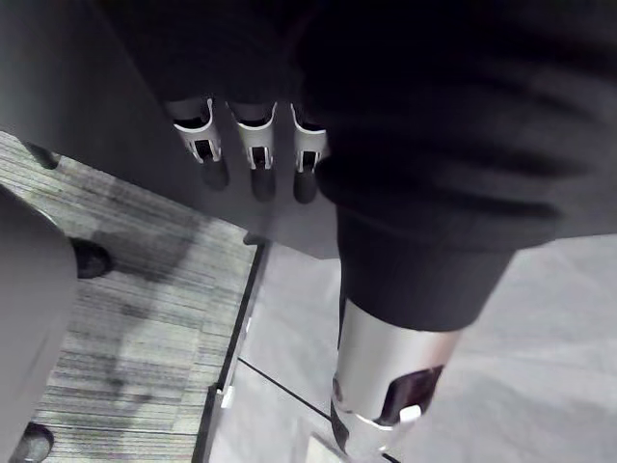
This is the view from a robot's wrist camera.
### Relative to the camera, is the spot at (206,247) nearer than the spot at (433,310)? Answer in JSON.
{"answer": false}

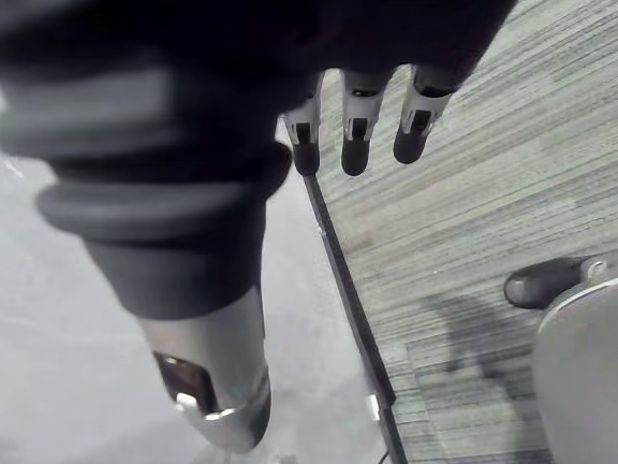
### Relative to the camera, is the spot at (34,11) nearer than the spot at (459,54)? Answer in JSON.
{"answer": true}

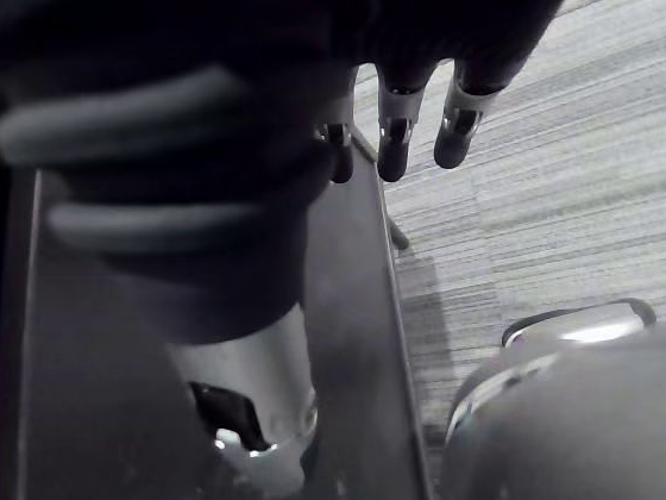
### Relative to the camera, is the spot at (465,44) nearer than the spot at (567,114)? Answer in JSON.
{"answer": true}

